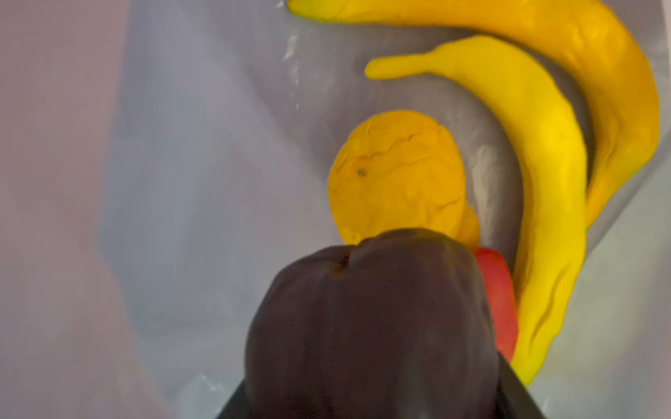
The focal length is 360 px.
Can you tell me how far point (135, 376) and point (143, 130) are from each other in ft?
0.492

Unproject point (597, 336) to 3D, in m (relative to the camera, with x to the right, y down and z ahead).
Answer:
(0.149, 0.067, 0.200)

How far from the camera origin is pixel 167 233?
0.227 m

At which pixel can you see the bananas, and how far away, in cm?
(548, 163), 15.2 cm

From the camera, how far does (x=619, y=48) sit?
135mm

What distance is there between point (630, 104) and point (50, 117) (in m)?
0.298

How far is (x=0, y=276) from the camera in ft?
0.836

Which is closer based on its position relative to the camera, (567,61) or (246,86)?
(567,61)

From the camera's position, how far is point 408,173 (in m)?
0.138

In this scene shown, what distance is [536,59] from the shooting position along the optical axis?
6.11 inches

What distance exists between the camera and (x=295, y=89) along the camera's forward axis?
0.622ft

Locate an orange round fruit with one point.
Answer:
(394, 174)

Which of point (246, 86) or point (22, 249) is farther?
point (22, 249)

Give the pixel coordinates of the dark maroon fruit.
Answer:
(369, 354)

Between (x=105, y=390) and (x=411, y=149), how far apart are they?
0.837 feet

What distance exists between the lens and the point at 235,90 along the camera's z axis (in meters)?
0.196

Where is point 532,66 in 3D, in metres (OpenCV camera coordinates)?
(0.085, -0.058, 0.144)

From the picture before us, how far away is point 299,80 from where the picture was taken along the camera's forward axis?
18.8cm

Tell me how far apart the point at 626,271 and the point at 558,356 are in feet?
0.194

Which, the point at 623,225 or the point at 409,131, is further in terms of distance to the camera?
the point at 623,225
